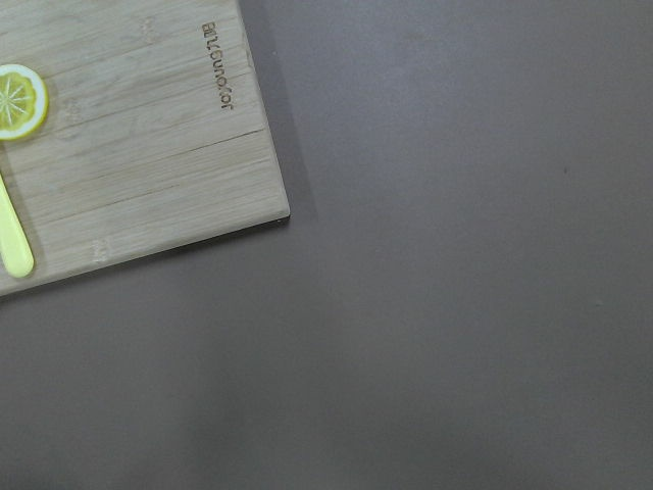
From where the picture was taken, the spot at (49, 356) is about 14.4 inches away.
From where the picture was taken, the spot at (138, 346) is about 14.1 inches away.
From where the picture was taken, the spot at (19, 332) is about 14.6 inches away.
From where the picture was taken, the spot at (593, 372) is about 12.7 inches away.
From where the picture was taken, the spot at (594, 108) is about 13.2 inches away.
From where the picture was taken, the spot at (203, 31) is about 14.0 inches away.
